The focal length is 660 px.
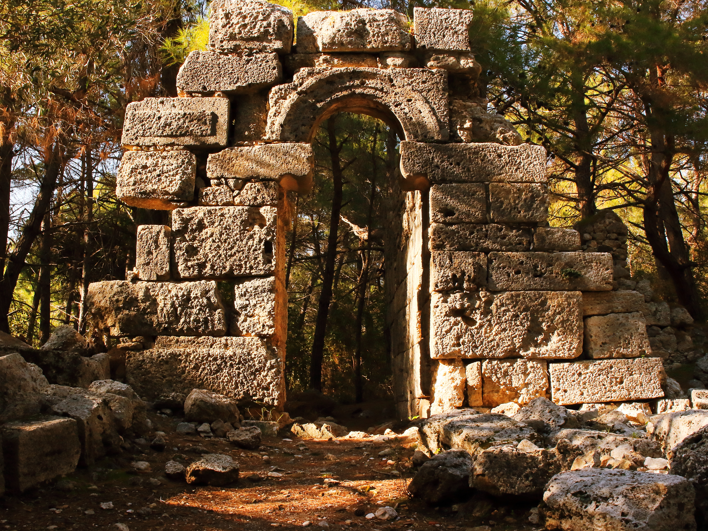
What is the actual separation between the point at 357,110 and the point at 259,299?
235cm

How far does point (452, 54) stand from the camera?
675 centimetres

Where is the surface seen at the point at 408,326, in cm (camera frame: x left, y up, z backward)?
(-64, -72, -773)

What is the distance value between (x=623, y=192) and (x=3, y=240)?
11.9 metres

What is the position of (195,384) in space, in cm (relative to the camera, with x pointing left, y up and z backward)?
(145, -109, -601)

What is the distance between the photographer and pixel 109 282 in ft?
20.4

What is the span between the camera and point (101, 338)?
6.23m

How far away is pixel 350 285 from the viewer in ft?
49.9

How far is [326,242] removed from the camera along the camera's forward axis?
47.8 ft

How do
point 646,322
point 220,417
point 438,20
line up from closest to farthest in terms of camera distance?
point 220,417, point 438,20, point 646,322

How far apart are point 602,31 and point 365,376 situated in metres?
7.34

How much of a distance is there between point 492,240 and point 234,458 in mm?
3122

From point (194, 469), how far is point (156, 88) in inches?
244

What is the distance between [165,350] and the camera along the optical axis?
239 inches

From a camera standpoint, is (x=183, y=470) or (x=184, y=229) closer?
(x=183, y=470)

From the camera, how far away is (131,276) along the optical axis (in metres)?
6.29

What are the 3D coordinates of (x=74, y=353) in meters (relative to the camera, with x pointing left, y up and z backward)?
(2.29, -0.72, -5.36)

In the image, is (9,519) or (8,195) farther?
(8,195)

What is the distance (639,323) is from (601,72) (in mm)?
4913

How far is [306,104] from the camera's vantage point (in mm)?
6547

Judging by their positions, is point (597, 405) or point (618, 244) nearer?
point (597, 405)

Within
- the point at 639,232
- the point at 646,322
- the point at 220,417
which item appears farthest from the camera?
the point at 639,232

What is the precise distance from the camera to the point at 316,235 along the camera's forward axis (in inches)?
539
